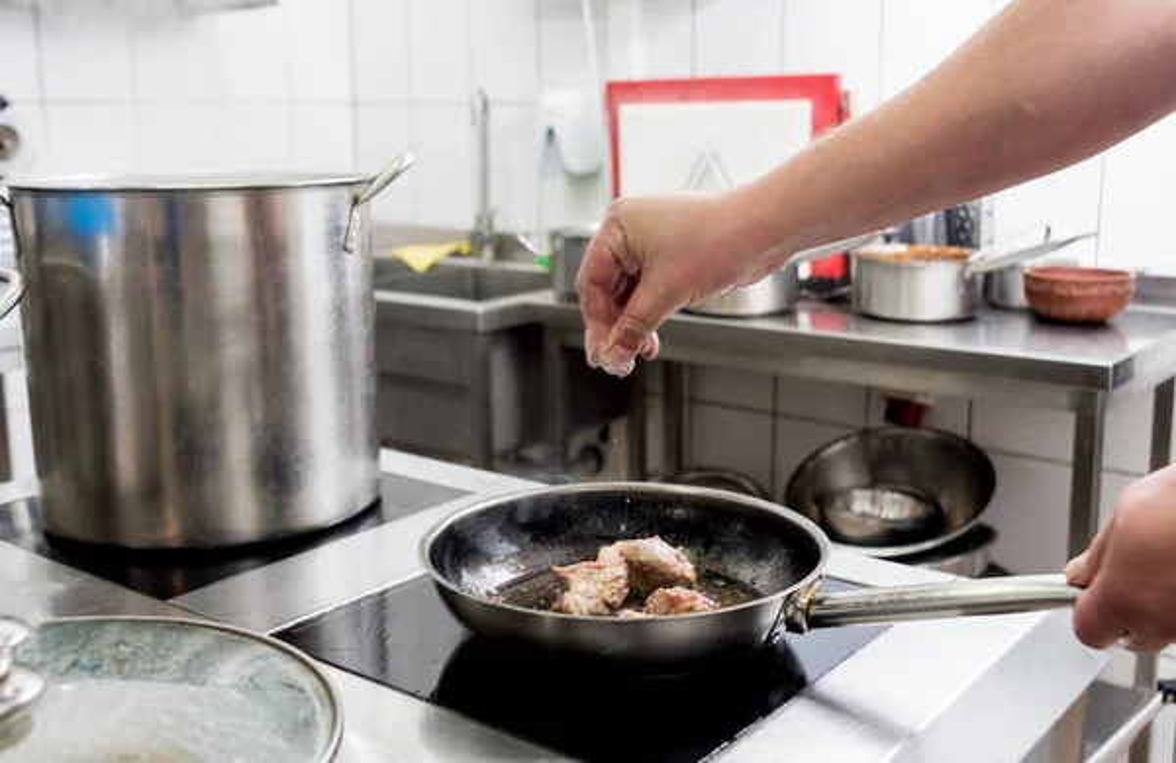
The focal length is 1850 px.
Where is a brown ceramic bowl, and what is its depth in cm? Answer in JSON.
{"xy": [1078, 293], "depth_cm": 244.0}
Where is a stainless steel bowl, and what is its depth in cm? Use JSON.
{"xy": [900, 471], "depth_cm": 268.5}
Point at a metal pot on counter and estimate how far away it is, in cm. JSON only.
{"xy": [933, 277], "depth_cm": 248.3}
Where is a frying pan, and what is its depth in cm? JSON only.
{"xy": [726, 565], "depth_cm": 152.2}
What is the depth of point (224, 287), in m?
1.550
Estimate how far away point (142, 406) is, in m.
1.553
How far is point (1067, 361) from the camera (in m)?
2.219
